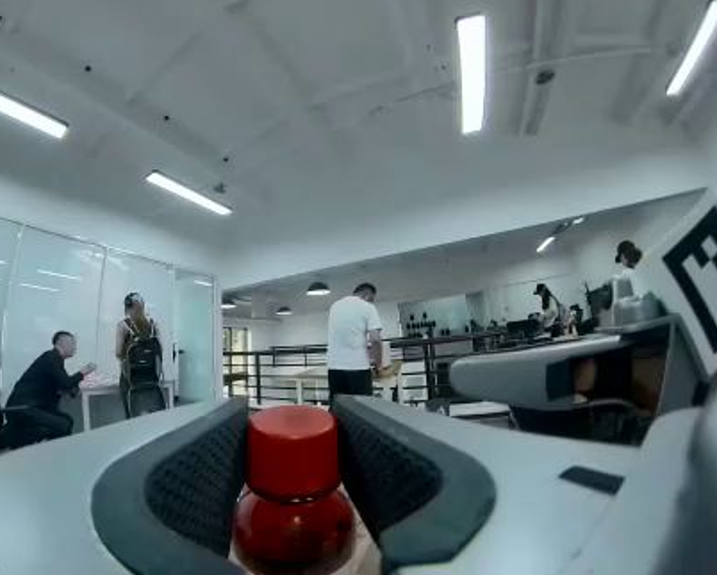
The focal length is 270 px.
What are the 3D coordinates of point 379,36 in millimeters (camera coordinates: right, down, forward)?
(345, -2400, 2060)

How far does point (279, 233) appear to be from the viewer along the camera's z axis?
4.26m

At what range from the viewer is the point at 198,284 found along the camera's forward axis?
4.09 m

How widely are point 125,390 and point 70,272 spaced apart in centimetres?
166.4

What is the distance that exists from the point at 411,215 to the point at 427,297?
2.40 m

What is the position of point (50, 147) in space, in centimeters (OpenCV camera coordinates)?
(-355.1, -169.3, 161.5)

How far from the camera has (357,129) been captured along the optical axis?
332.0cm

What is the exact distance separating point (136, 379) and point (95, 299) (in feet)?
4.59

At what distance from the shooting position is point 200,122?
2.54m

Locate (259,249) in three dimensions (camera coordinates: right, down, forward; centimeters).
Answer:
(-167.2, -65.8, 434.2)

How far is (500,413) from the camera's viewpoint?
3021 mm

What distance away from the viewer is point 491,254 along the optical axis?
5658 mm

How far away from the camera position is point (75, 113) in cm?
155.7

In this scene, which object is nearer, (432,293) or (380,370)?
(380,370)

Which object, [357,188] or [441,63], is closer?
[441,63]

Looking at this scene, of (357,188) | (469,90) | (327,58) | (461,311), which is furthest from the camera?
(461,311)

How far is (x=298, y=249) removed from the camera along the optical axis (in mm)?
4121

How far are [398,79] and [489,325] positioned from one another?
4980mm

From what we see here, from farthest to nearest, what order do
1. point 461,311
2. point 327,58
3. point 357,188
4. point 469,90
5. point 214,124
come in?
point 461,311
point 357,188
point 214,124
point 327,58
point 469,90

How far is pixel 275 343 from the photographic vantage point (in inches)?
236.80

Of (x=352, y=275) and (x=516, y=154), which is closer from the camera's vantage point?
(x=516, y=154)

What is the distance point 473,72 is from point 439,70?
1.13m

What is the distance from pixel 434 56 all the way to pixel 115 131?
3.75 meters
